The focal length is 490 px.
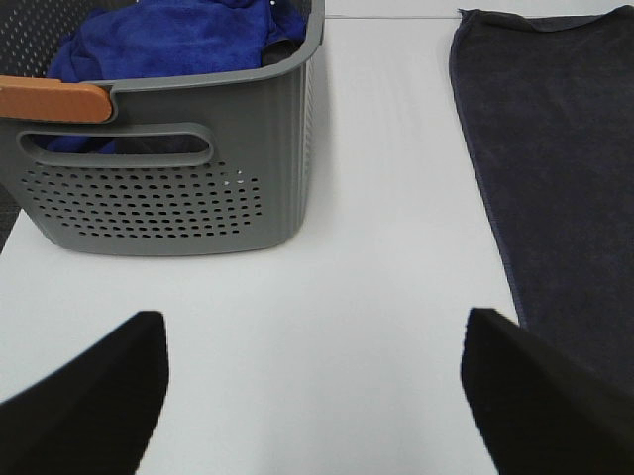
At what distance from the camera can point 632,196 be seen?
1.584 ft

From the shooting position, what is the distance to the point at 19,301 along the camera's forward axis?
40.5 centimetres

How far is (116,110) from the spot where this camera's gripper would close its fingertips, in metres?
0.222

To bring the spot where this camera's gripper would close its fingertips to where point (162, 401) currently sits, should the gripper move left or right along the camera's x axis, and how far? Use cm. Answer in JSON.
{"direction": "left", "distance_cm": 3.6}

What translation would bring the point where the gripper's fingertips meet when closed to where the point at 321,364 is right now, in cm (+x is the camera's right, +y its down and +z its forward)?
(0.5, 8.2, 25.3)

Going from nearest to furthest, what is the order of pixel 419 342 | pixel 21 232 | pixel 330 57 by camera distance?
pixel 419 342 < pixel 21 232 < pixel 330 57

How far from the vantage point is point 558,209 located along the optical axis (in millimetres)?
472

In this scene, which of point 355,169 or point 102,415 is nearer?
point 102,415

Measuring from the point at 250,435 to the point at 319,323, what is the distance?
9.8 cm

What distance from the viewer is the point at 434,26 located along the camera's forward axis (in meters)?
0.683

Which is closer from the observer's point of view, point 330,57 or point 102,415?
point 102,415

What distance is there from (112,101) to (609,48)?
25.26 inches

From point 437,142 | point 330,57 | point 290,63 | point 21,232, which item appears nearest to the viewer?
point 290,63

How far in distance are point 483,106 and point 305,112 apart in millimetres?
301

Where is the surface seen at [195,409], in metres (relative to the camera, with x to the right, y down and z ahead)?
(-0.085, 0.138, 0.352)

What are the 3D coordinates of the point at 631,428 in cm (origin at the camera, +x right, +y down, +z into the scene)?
(4.5, 3.1, 7.0)

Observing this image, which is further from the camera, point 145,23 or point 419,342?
point 145,23

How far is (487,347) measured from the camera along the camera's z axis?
4.19 inches

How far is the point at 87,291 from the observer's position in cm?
41.2

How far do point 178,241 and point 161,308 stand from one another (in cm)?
5.6

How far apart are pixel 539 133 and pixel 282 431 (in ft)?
1.353

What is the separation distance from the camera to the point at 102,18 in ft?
1.620

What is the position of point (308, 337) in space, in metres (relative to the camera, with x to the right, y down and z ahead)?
(-0.005, 0.097, 0.387)

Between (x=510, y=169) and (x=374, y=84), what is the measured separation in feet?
0.636

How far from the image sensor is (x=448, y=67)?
0.621 meters

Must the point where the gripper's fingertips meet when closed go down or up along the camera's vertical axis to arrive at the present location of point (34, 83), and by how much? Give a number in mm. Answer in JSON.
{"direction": "up", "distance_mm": 106}

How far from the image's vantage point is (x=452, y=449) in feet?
1.102
